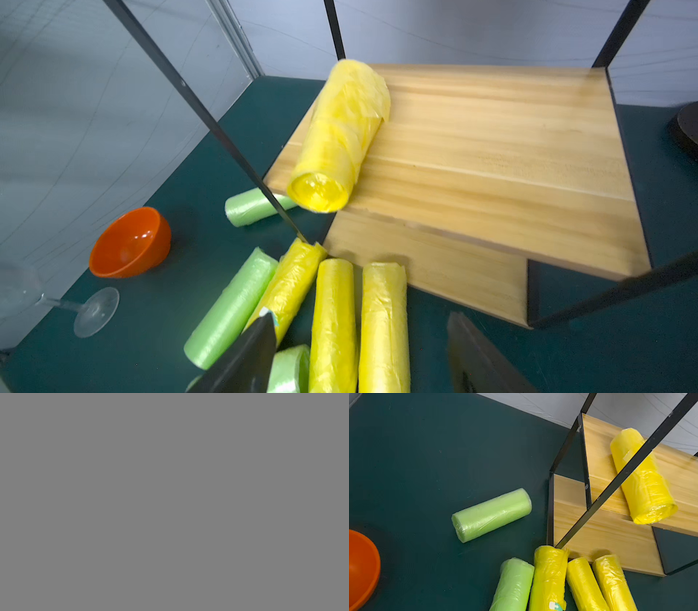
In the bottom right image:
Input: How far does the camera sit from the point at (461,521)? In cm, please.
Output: 37.3
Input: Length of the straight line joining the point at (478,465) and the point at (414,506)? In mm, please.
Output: 147
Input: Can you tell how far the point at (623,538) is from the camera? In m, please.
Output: 0.476
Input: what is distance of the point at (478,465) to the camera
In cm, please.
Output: 49.9
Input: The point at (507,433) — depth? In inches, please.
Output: 22.8
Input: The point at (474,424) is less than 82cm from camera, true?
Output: Yes
